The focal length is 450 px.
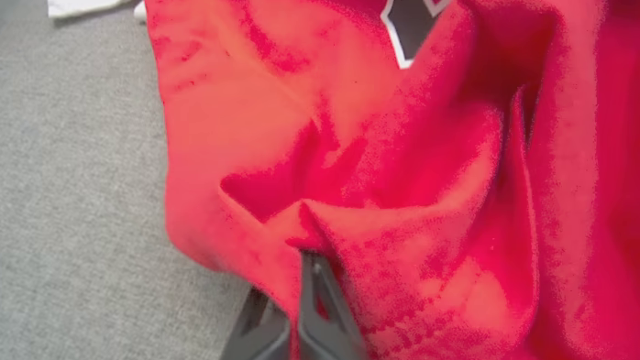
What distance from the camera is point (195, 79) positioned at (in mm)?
176

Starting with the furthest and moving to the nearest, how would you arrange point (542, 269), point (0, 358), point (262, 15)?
1. point (262, 15)
2. point (0, 358)
3. point (542, 269)

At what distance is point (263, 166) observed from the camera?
0.441ft

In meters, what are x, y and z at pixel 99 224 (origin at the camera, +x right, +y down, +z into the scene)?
(-0.079, 0.016, 0.156)

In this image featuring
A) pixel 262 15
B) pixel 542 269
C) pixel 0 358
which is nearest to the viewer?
pixel 542 269

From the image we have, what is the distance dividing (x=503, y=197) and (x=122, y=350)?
4.56 inches

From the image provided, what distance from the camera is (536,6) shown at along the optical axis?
0.338 feet

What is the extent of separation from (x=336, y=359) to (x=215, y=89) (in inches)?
4.96

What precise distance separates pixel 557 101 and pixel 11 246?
18.0cm

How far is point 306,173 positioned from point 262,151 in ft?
0.054

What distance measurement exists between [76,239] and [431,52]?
0.429 feet

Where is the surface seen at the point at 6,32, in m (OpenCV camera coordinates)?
(-0.180, -0.086, 0.253)

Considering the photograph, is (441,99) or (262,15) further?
(262,15)

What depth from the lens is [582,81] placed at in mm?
104

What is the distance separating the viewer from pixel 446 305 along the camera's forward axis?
0.096 m

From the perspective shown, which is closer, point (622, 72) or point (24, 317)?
point (622, 72)

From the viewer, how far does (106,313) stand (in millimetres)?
137

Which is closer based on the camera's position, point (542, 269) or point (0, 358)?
point (542, 269)

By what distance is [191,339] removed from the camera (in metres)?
0.128

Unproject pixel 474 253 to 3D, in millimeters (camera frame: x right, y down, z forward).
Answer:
(36, 18, 110)

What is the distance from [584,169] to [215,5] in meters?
0.158

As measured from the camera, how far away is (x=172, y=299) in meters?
0.136

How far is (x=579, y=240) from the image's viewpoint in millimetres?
107
